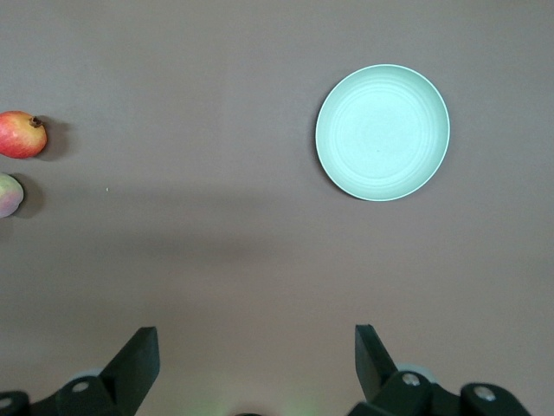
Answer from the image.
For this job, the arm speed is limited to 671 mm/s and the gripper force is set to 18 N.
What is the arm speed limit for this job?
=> 671 mm/s
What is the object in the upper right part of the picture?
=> It is a round, pale green plate.
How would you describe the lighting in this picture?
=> The lighting is soft and somewhat dim, with blurred shadows on the surface.
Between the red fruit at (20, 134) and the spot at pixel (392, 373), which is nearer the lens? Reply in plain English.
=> The closer one is the spot at pixel (392, 373).
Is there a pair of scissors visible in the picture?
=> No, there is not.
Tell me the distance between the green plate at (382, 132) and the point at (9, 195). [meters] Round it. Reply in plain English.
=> Estimated: 0.64 metres.
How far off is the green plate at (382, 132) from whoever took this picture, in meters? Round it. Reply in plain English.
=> Its depth is about 0.58 metres.
